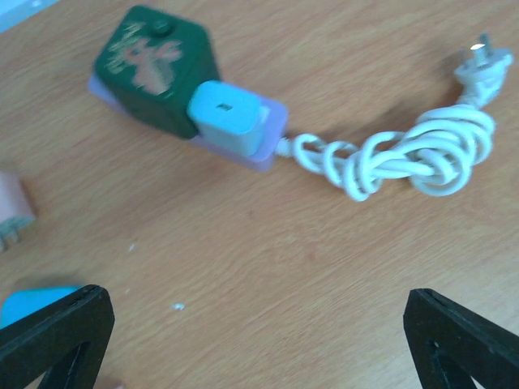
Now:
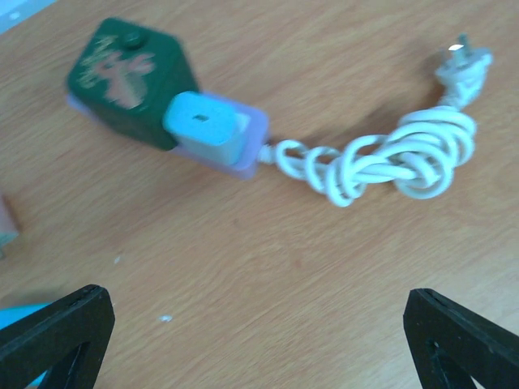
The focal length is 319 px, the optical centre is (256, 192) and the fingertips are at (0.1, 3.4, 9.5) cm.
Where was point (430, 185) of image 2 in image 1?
[448, 182]
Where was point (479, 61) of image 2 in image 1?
[500, 61]
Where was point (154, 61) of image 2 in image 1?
[181, 49]
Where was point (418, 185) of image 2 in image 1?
[436, 182]
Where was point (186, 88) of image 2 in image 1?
[210, 77]
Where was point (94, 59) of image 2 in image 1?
[122, 45]
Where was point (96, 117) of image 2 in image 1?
[119, 103]
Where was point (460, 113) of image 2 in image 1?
[479, 112]
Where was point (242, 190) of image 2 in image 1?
[258, 182]
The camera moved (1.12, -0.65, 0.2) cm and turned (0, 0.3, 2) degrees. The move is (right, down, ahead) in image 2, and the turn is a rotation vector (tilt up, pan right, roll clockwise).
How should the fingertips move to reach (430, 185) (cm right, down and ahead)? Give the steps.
Same point in image 1: (448, 182)
Lens distortion: small
Corrected for the turn = (448, 182) rotated by (0, -0.3, -2) degrees = (445, 175)
Disparity in x = 445 - 430 = 15 px
Pixels from centre = 445 - 256 = 189 px
Depth = (focal length * move right - pixels from centre * move ahead) / disparity = (319 * 1.12 - 189 * 0.2) / 15 = (357.28 - 37.8) / 15 = 319.48 / 15 = 21.3 cm
Right of the camera = (x - centre x) * depth / focal length = (430 - 256) * 21.3 / 319 = 11.6 cm
Down from the camera = (y - centre y) * depth / focal length = (185 - 192) * 21.3 / 319 = -0.5 cm
From the fingertips = (right, down, depth) - fingertips = (11.6, -0.5, 21.3) - (0.1, 3.4, 9.5) = (11.5, -3.9, 11.8) cm
Between the fingers? no
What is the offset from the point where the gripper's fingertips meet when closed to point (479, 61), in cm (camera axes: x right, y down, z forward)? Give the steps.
Same point in image 1: (500, 61)
Lens distortion: small
Corrected for the turn = (500, 61) rotated by (0, -0.3, -2) degrees = (493, 53)
Disparity in x = 493 - 479 = 14 px
Pixels from centre = 493 - 256 = 237 px
Depth = (focal length * move right - pixels from centre * move ahead) / disparity = (319 * 1.12 - 237 * 0.2) / 14 = (357.28 - 47.4) / 14 = 309.88 / 14 = 22.1 cm
Right of the camera ~ 15.7 cm
Down from the camera ~ -9.2 cm
From the fingertips = (right, down, depth) - fingertips = (15.7, -9.2, 22.1) - (0.1, 3.4, 9.5) = (15.6, -12.6, 12.6) cm
Between the fingers? no
